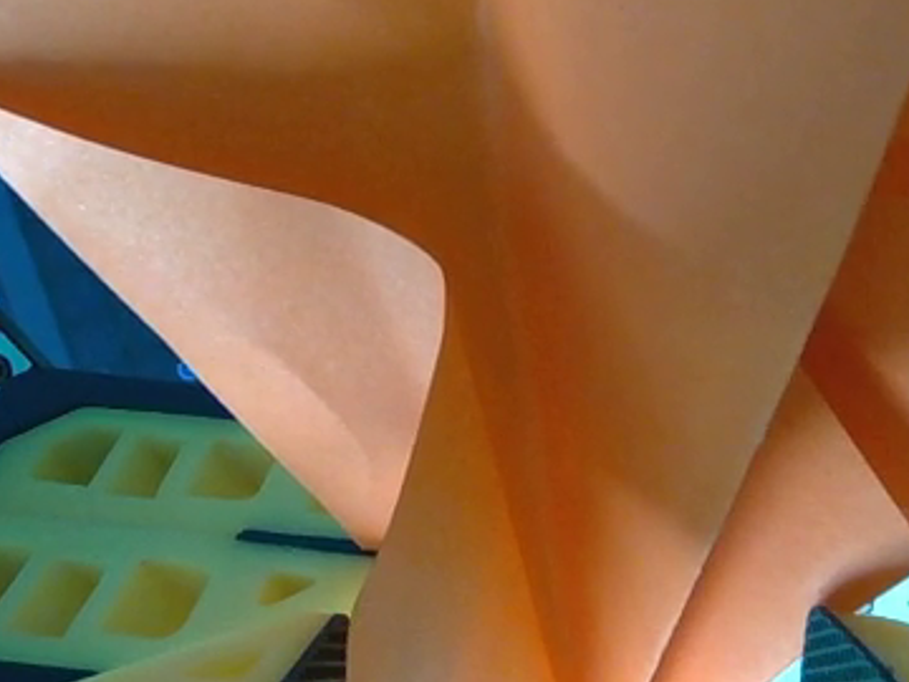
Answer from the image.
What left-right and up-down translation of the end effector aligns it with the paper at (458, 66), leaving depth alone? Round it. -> Left 1 cm and up 5 cm.
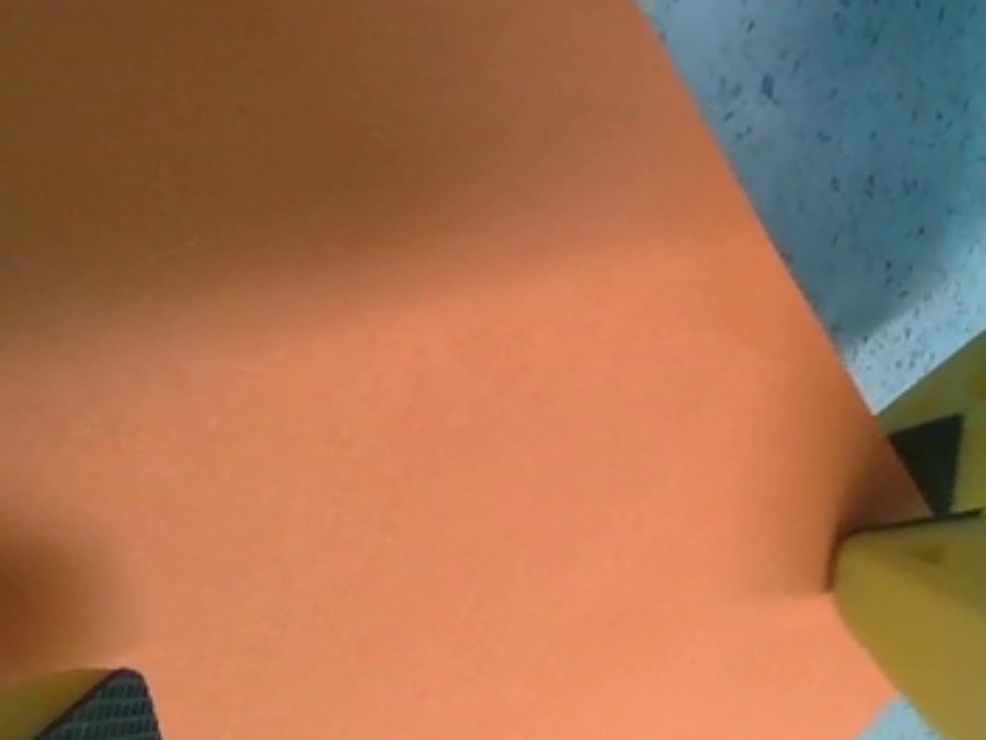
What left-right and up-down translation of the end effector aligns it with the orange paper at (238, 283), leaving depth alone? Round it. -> Left 3 cm and up 3 cm.
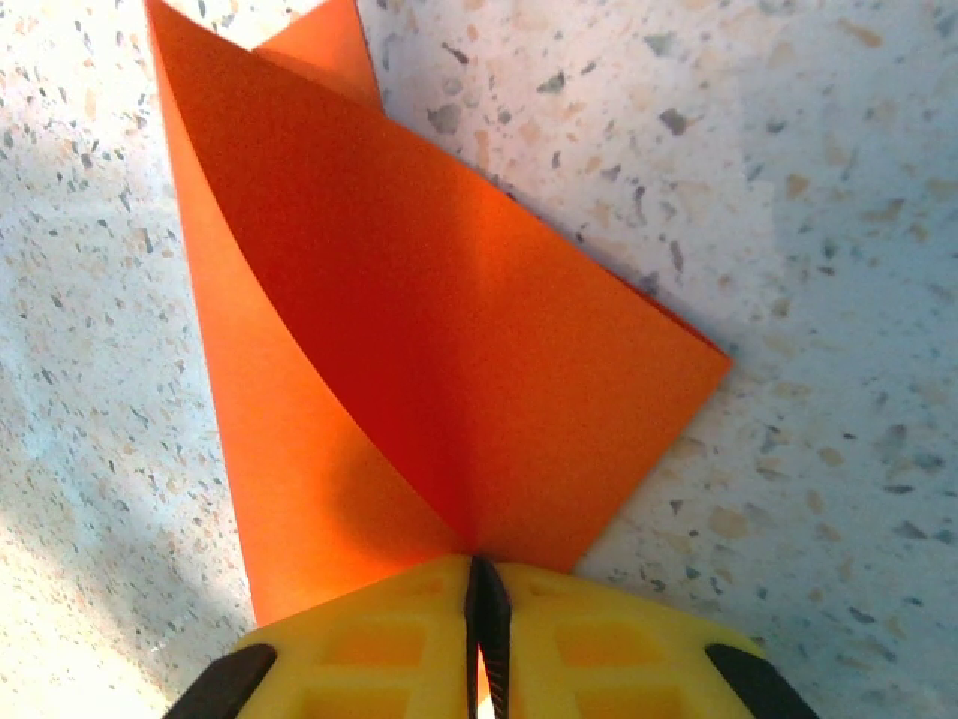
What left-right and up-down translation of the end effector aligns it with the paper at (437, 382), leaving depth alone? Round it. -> Left 1 cm and up 3 cm.
